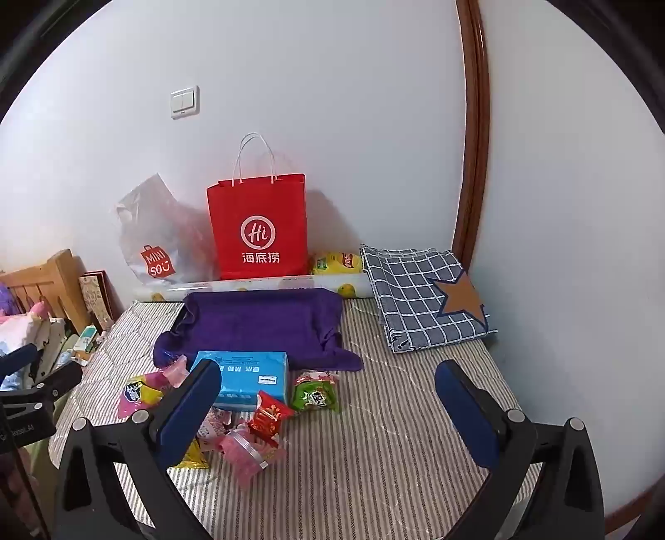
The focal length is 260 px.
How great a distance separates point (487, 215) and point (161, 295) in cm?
90.8

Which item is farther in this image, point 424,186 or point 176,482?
point 424,186

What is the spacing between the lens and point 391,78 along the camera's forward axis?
1.595 feet

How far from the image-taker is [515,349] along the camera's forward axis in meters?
0.488

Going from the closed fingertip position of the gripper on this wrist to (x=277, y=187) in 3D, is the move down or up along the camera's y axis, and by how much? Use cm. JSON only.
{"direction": "up", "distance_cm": 25.5}

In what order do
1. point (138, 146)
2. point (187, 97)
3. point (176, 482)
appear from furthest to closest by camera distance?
point (138, 146) > point (187, 97) > point (176, 482)

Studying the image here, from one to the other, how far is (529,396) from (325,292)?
0.549m

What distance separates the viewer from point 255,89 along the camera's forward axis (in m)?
0.485

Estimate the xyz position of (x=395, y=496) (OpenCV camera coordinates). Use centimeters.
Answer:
(8.6, 26.8, 24.3)

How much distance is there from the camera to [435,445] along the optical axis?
0.303 metres

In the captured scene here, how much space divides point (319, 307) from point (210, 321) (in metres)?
0.248

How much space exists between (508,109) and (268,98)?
61.0 centimetres

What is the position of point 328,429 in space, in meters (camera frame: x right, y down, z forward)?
(-0.001, 0.206, 0.337)

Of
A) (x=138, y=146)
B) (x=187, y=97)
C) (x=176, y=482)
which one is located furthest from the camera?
(x=138, y=146)

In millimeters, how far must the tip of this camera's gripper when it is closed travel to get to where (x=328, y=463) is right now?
256

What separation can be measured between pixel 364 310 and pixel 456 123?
591 millimetres

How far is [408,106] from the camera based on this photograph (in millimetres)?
528

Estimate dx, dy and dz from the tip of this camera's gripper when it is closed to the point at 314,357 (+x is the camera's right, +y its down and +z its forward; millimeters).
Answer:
(-26, 79, 290)

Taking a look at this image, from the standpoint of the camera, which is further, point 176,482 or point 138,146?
point 138,146

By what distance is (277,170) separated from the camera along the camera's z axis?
0.610m

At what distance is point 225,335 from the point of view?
497 mm

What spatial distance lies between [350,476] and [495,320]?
549mm

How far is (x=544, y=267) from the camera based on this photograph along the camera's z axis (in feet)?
1.299

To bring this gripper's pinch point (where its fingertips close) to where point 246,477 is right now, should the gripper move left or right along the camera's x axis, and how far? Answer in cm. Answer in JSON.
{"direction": "left", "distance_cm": 10.2}

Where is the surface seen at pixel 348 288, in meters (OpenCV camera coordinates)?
(0.046, -0.001, 0.602)

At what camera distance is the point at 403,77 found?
0.482 metres

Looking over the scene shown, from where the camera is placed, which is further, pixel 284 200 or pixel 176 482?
pixel 284 200
